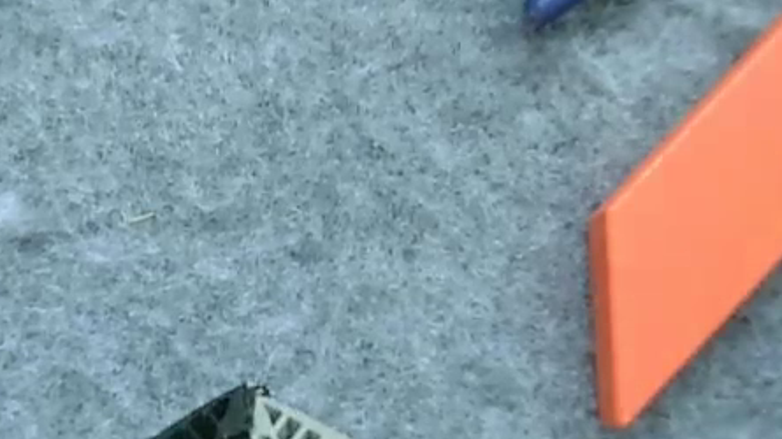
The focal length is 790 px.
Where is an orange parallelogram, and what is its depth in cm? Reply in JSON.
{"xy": [728, 194], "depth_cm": 12.4}
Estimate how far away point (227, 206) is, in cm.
13.7
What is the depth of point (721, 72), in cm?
13.4
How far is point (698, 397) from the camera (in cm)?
13.0
